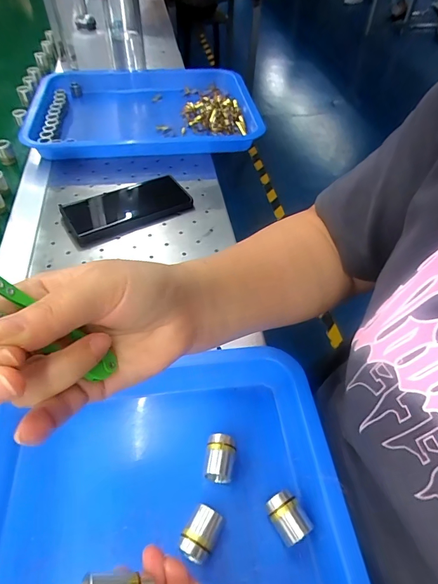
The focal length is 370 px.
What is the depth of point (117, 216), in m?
0.503
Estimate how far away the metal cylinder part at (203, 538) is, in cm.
25.5
